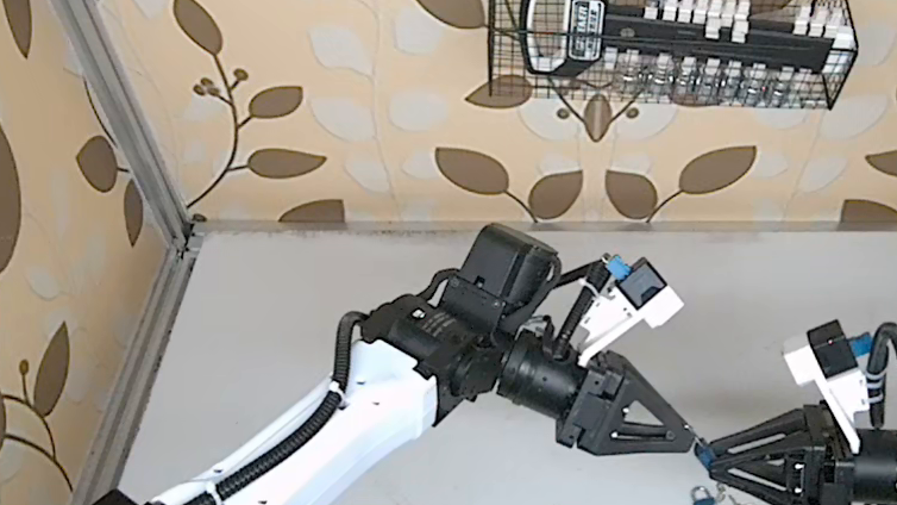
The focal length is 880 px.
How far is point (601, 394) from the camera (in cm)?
65.0
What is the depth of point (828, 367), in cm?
63.7
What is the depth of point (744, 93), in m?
0.904
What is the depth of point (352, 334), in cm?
57.6
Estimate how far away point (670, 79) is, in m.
0.906
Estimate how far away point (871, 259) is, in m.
1.190
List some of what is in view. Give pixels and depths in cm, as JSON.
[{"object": "black tool with white bits", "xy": [571, 27], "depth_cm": 86.3}]
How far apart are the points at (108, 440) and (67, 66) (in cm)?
44.7
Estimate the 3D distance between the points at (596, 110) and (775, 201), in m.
0.299
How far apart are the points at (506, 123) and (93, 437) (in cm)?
64.7
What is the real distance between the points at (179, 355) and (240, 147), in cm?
28.7
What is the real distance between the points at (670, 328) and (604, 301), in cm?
5.3
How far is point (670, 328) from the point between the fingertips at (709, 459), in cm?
11.6
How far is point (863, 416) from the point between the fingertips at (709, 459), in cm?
12.1
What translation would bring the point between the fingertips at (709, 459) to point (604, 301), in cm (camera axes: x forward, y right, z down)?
-2.8, -8.5, -12.4
